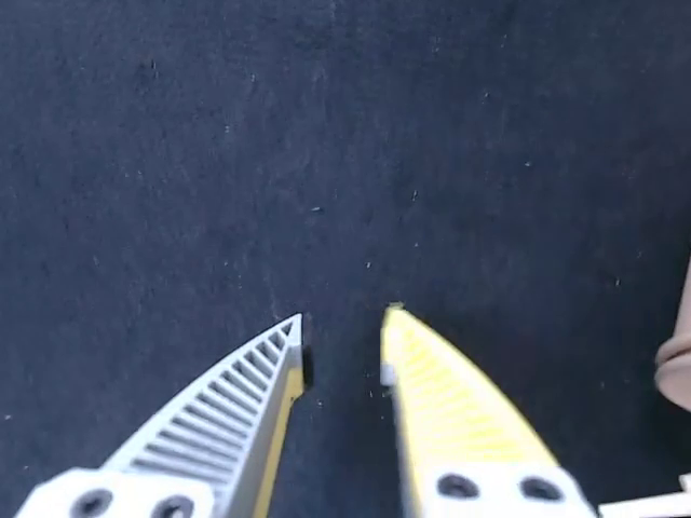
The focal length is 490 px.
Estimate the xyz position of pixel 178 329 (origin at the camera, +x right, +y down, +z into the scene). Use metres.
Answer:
(-0.050, 0.024, 0.157)

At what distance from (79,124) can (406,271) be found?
128 mm

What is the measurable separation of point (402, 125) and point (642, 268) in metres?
0.09

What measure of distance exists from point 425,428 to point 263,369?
0.126 feet

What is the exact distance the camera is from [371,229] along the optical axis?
16.1 cm

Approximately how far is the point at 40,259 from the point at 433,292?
13.2 centimetres

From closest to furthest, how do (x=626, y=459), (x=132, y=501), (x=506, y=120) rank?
(x=132, y=501)
(x=626, y=459)
(x=506, y=120)

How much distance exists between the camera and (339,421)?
0.15 m

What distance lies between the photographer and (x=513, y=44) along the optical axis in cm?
17.3

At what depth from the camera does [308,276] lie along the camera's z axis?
0.16 metres

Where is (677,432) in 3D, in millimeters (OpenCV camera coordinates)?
(98, 51, 140)

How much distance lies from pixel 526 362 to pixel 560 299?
0.073 feet

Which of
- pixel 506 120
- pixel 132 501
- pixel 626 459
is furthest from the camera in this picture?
pixel 506 120

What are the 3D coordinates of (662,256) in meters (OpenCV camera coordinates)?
(0.101, 0.001, 0.152)

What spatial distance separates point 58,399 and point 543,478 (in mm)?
143

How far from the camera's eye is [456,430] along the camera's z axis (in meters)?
0.09

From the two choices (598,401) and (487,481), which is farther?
(598,401)

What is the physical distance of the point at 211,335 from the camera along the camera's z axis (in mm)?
156

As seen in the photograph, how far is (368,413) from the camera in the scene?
0.483 feet

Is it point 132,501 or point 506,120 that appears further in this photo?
point 506,120

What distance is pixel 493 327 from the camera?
0.15m

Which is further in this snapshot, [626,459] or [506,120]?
[506,120]

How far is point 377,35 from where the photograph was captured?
178 mm
